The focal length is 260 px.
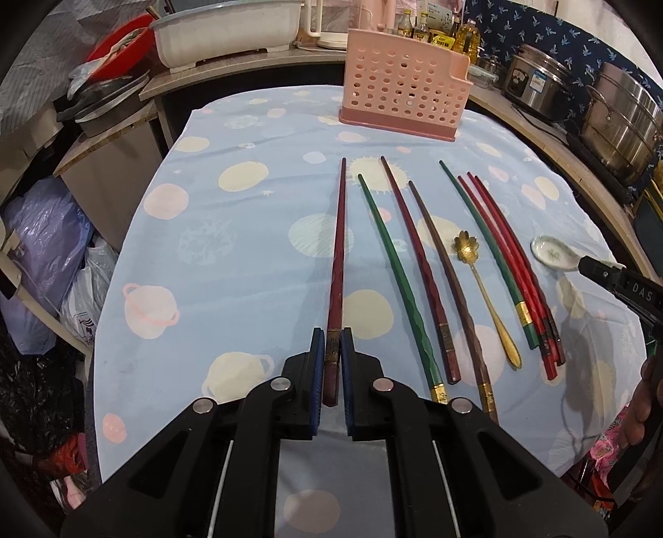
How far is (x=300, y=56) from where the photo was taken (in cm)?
44.6

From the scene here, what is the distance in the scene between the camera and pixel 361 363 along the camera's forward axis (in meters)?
0.090

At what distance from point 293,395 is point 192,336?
0.102 meters

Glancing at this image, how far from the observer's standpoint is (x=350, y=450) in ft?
0.365

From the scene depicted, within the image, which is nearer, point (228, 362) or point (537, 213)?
point (228, 362)

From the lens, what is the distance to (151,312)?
142 mm

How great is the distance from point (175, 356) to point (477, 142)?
1.618 feet

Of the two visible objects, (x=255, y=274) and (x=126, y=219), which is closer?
(x=255, y=274)

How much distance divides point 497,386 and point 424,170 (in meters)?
0.234

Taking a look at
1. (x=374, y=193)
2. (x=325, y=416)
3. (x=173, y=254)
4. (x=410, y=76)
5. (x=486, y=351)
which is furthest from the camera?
(x=410, y=76)

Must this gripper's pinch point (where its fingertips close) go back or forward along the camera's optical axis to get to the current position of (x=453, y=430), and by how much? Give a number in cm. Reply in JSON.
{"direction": "back", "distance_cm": 7.8}

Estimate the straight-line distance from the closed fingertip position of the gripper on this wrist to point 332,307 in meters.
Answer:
0.030

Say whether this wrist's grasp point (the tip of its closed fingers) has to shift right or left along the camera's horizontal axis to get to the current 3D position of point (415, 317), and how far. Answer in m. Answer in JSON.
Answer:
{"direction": "right", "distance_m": 0.054}

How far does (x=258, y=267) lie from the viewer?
0.174 m

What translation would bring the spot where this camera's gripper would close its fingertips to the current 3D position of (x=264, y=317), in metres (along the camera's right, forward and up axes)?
(-0.041, 0.023, 0.004)

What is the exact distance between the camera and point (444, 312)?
6.22 inches

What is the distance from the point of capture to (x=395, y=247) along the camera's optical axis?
0.194 metres

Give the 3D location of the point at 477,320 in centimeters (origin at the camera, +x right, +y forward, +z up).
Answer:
(10.5, 16.1, -3.7)

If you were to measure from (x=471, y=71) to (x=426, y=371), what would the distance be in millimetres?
959

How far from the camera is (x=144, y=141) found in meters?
0.462

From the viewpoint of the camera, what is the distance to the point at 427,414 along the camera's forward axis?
5.8 cm

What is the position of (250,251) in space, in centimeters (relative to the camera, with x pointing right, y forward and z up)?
(-6.0, 18.1, 1.3)

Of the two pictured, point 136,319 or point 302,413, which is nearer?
point 302,413

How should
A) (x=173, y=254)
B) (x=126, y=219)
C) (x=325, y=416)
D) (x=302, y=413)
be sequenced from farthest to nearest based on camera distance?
(x=126, y=219), (x=173, y=254), (x=325, y=416), (x=302, y=413)

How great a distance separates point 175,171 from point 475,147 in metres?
0.427

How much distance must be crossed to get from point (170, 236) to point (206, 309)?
0.082 metres

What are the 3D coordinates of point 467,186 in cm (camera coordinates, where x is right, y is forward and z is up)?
(15.6, 25.4, 9.6)
